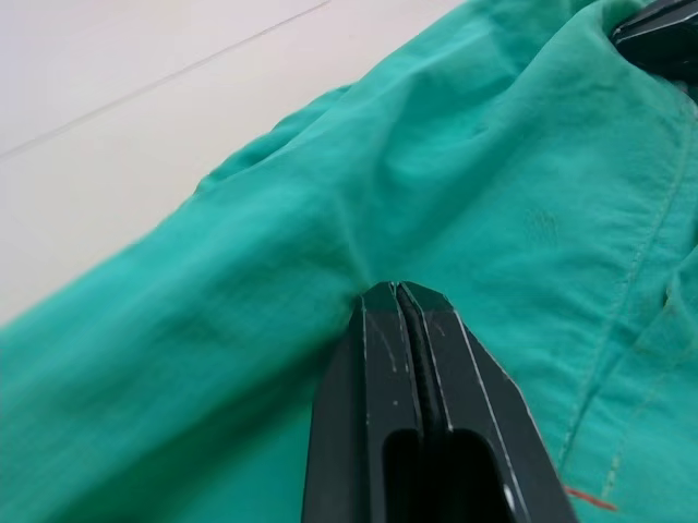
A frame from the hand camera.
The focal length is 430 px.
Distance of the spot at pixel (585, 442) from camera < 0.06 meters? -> no
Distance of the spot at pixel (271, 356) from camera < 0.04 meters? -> no
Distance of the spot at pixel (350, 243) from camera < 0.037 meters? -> no
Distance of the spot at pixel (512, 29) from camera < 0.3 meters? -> yes
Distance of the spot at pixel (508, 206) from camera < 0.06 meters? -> no
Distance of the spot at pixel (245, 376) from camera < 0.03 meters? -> no
